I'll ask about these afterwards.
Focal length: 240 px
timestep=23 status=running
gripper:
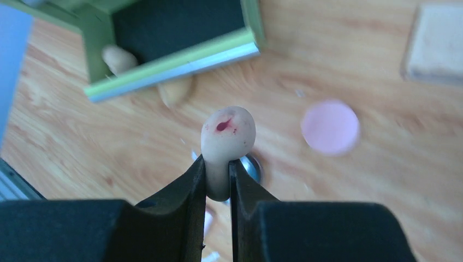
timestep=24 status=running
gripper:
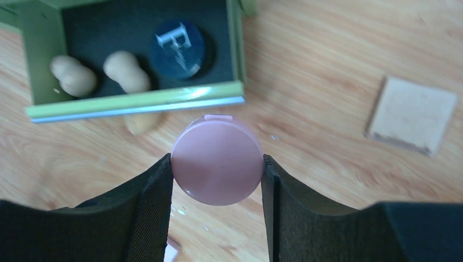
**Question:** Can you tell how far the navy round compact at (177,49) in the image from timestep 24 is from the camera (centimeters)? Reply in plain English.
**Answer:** About 25.2 cm from the camera.

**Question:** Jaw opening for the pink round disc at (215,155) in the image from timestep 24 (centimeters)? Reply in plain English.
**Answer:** Close to 5.3 cm.

